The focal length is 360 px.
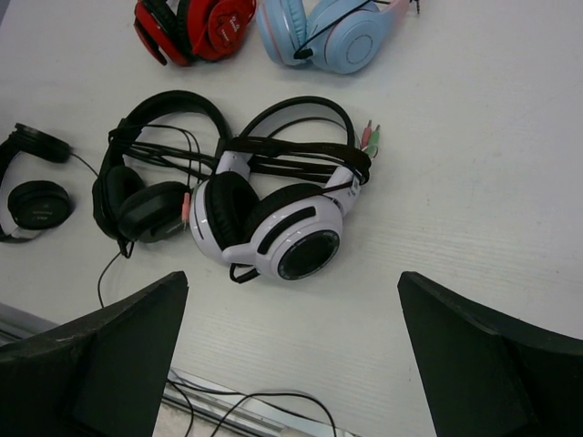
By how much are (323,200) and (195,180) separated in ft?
0.674

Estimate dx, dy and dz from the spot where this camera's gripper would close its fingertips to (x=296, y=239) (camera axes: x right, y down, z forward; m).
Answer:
(0.002, -0.007, 0.158)

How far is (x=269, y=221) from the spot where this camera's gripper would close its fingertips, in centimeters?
16.2

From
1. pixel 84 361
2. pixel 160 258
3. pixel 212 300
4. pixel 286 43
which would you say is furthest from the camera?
pixel 160 258

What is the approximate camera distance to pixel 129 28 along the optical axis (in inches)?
21.72

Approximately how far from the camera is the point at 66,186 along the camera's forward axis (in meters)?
0.520

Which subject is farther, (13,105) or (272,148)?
(13,105)

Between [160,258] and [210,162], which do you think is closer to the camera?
[210,162]

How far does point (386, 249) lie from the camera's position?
368mm

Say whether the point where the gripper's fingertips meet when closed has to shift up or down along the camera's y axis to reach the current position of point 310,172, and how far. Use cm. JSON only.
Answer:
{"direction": "up", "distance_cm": 7.7}

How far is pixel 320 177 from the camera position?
0.393 meters

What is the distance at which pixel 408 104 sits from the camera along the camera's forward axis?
39.5 cm

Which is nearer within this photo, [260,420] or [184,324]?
[260,420]

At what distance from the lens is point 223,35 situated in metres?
0.433

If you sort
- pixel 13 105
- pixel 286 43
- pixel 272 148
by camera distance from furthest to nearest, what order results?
pixel 13 105 > pixel 286 43 > pixel 272 148

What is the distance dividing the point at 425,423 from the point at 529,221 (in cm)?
21.2

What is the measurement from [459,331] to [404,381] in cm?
27.8

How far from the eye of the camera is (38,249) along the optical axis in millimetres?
509

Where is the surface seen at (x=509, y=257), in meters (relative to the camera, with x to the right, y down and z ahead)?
(0.201, 0.034, 0.334)

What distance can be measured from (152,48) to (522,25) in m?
0.428

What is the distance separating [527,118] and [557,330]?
8.03 inches

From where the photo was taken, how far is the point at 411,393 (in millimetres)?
333

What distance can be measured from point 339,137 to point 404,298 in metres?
0.294

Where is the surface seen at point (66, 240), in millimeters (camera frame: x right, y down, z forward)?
(-322, 27, 497)

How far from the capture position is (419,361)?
0.416ft

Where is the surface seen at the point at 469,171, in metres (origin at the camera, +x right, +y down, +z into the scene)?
(0.176, -0.050, 0.361)

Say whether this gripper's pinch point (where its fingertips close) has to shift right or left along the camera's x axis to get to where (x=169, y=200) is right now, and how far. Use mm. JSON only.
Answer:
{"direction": "left", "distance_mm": 135}
